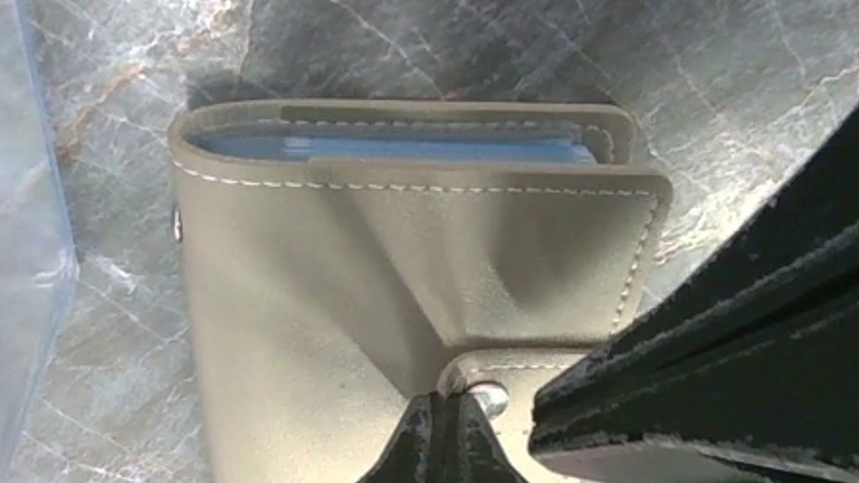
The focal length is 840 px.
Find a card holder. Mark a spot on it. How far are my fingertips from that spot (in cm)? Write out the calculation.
Where the fingertips would meet: pixel (444, 418), depth ~ 14.9 cm
Card holder: pixel (416, 253), depth ~ 12.7 cm
Ahead = object depth - fingertip depth = 12.7 - 14.9 = -2.2 cm
Right of the fingertips ~ -0.4 cm
Down from the fingertips ~ -2.8 cm
Total distance = sqrt(ahead**2 + right**2 + down**2) = sqrt((-2.2)**2 + (-0.4)**2 + (-2.8)**2) = 3.6 cm
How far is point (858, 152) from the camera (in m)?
0.08
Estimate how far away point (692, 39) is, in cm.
13.3
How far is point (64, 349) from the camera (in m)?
0.16
